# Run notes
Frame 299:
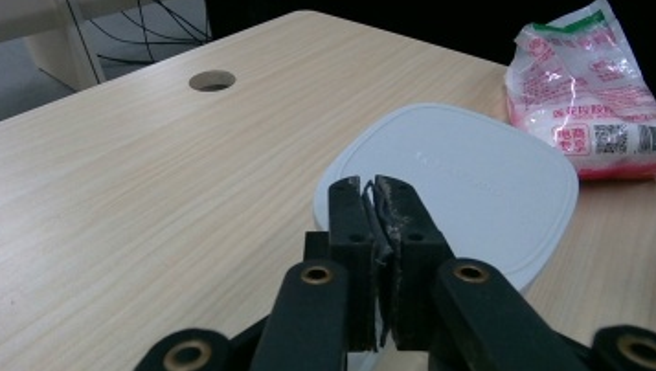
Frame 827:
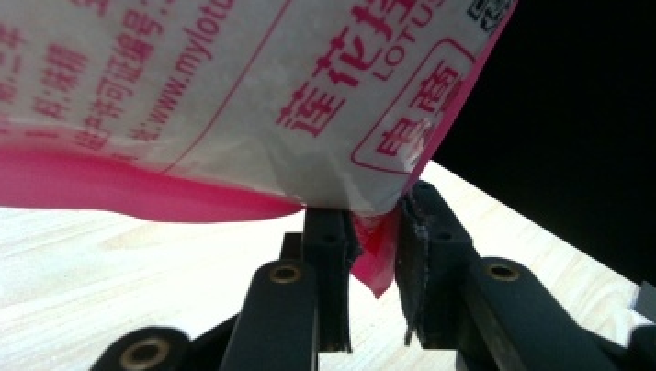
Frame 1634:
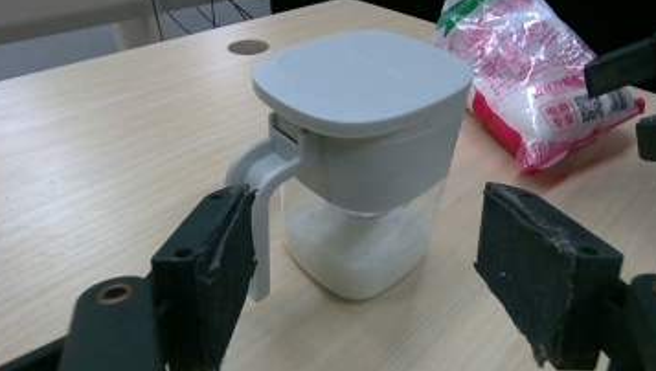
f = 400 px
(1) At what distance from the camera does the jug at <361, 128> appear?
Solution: 5.4 inches
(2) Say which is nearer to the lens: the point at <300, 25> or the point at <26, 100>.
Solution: the point at <26, 100>
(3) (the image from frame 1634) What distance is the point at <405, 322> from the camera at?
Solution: 8.0 inches
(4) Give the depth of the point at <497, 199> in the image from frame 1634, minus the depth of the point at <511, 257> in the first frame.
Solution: -1.0 inches
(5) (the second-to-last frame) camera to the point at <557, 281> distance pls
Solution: 9.7 inches
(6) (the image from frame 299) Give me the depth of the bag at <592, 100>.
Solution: 11.5 inches
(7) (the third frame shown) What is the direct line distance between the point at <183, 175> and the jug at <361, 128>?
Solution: 7.6 inches
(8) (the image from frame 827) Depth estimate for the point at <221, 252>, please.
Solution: 7.7 inches
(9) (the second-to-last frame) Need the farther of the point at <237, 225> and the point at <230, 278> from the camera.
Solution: the point at <237, 225>
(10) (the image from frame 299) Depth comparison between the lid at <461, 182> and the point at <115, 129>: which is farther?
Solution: the point at <115, 129>
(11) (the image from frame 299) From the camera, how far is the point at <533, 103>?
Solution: 12.4 inches
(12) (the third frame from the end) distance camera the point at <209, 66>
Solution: 18.0 inches
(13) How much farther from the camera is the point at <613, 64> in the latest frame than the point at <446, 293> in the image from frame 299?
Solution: 6.8 inches
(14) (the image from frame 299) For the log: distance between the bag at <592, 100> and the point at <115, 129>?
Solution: 15.5 inches
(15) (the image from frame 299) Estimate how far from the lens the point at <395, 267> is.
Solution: 3.3 inches
